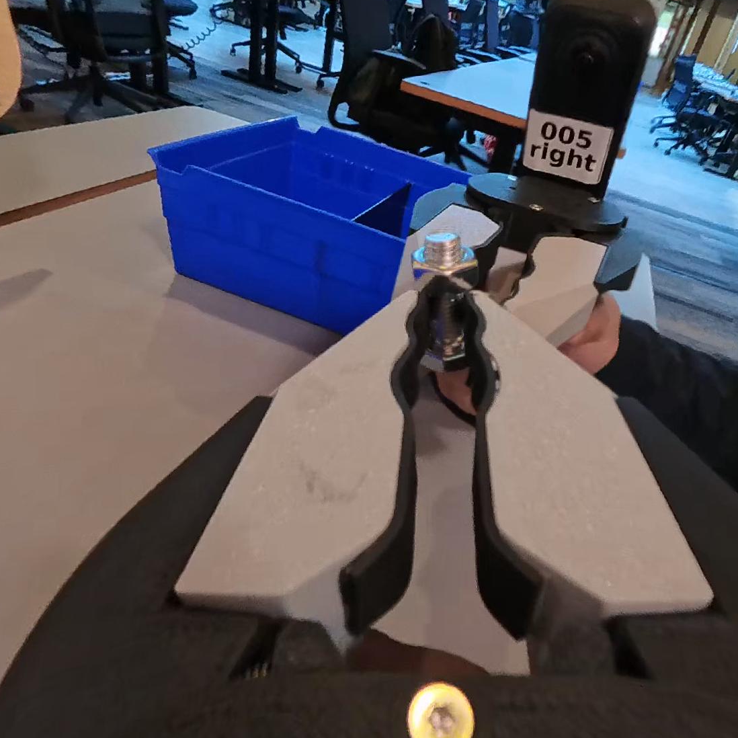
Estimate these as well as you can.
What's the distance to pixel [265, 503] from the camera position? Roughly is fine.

approx. 0.08 m

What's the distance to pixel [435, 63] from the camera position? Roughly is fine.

approx. 2.17 m

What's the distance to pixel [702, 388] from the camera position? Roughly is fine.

approx. 0.34 m

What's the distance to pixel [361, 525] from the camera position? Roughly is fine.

approx. 0.07 m

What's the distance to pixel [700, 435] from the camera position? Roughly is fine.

approx. 0.34 m

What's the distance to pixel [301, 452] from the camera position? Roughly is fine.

approx. 0.09 m

